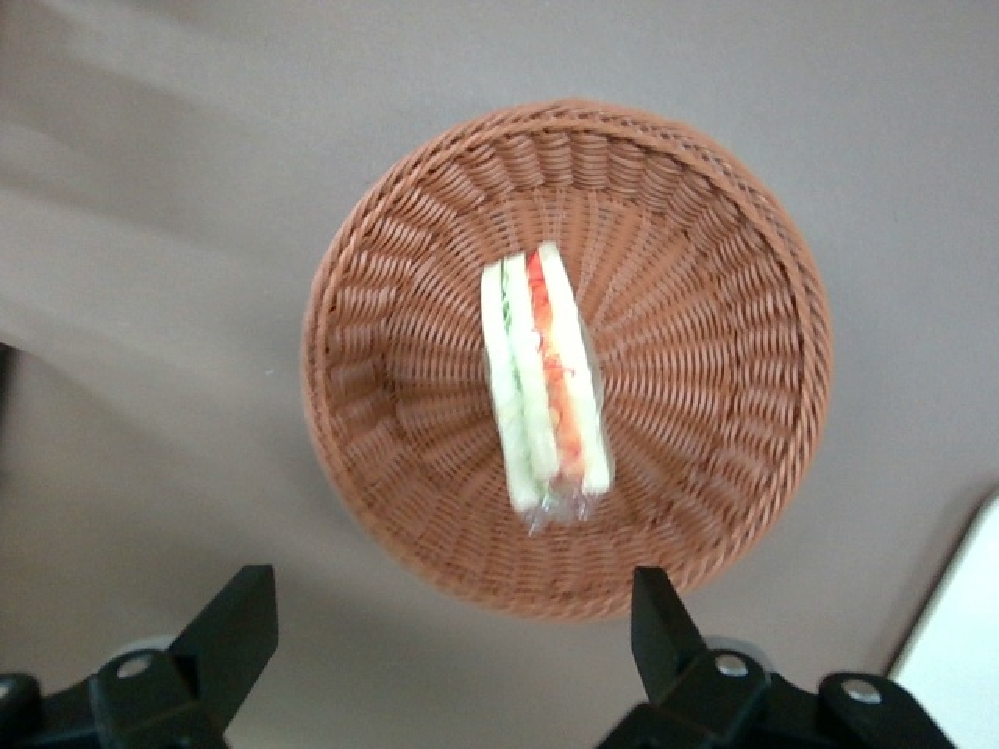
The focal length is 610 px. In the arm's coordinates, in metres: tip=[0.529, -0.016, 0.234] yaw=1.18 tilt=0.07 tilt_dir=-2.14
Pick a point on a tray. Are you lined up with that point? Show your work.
Tray: at (956, 640)
Where the gripper would land: (507, 407)
Offset right in the image: about 0.299 m
Offset up in the image: about -0.161 m
Image right, in the arm's axes = (cos(yaw), sin(yaw)) = (cos(1.18), sin(1.18)) = (0.381, 0.925)
Image up, in the arm's axes = (-sin(yaw), cos(yaw)) = (-0.925, 0.381)
Move = offset right * image right + offset up * image up = 0.299 * (0.381, 0.925) + (-0.161) * (-0.925, 0.381) = (0.263, 0.215) m
New position = tip + move = (0.529, -0.016) + (0.263, 0.215) = (0.792, 0.199) m
Distance to move = sqrt(0.263^2 + 0.215^2) = 0.340 m
Lined up (within 0.02 m)? 0.340 >= 0.02, so no
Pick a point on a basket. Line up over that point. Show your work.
Basket: at (704, 359)
Where the gripper would land: (507, 407)
Offset right in the image: about 0.121 m
Offset up in the image: about 0.032 m
Image right, in the arm's axes = (cos(yaw), sin(yaw)) = (cos(1.18), sin(1.18)) = (0.381, 0.925)
Image up, in the arm's axes = (-sin(yaw), cos(yaw)) = (-0.925, 0.381)
Move = offset right * image right + offset up * image up = 0.121 * (0.381, 0.925) + 0.032 * (-0.925, 0.381) = (0.017, 0.124) m
New position = tip + move = (0.529, -0.016) + (0.017, 0.124) = (0.546, 0.108) m
Distance to move = sqrt(0.017^2 + 0.124^2) = 0.125 m
Lined up already (within 0.02 m)? 0.125 >= 0.02, so no
